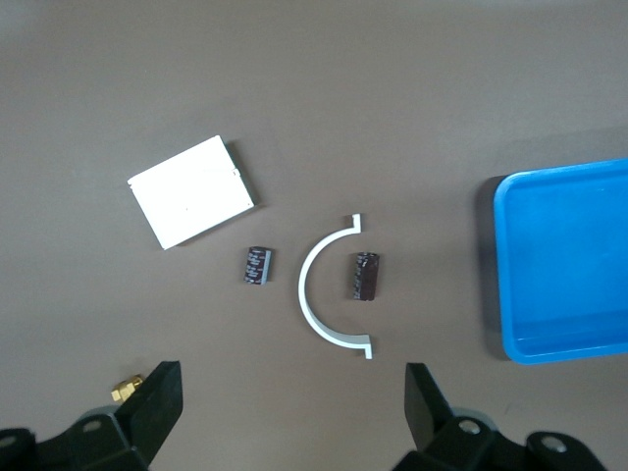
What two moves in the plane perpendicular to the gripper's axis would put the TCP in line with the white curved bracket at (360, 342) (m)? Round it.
right 0.07, then down 0.11
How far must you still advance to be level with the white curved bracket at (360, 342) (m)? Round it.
0.35
